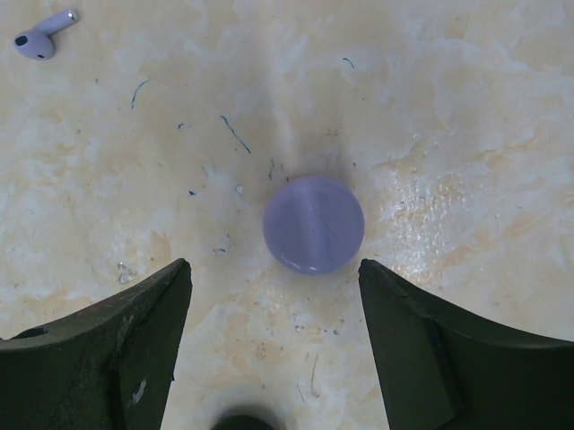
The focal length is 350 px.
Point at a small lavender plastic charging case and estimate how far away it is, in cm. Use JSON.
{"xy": [314, 219], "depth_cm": 17.0}
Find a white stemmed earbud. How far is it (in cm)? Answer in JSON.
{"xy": [32, 44], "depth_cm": 16.8}
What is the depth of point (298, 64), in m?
0.173
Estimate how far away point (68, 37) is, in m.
0.179
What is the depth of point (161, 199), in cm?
18.9
